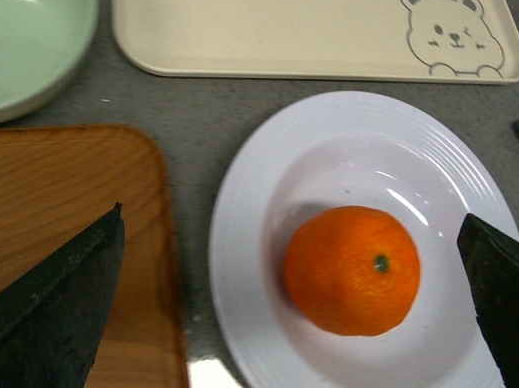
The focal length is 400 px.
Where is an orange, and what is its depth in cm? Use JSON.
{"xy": [350, 263], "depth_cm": 19.9}
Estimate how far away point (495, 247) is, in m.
0.086
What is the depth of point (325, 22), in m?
0.344
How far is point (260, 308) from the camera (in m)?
0.215
